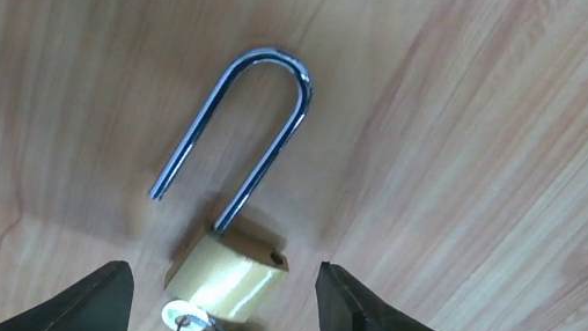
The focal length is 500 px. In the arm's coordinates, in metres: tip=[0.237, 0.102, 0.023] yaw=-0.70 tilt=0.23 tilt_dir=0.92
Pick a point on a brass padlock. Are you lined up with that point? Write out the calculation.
Brass padlock: pixel (227, 273)
Spot straight below the gripper: (218, 273)
Gap right in the image ≈ 0.003 m
Gap up in the image ≈ 0.001 m
Image right, in the arm's axes = (cos(yaw), sin(yaw)) = (cos(-0.70), sin(-0.70)) = (0.765, -0.644)
Image up, in the arm's axes = (-sin(yaw), cos(yaw)) = (0.644, 0.765)
Move = gap right × image right + gap up × image up = 0.003 × (0.765, -0.644) + 0.001 × (0.644, 0.765) = (0.003, -0.001) m
Target = tip + move = (0.237, 0.102) + (0.003, -0.001) = (0.240, 0.101) m
Length of the move = √(0.003² + (-0.001)²) = 0.003 m
Lined up (within 0.02 m)? 0.003 < 0.02, so yes
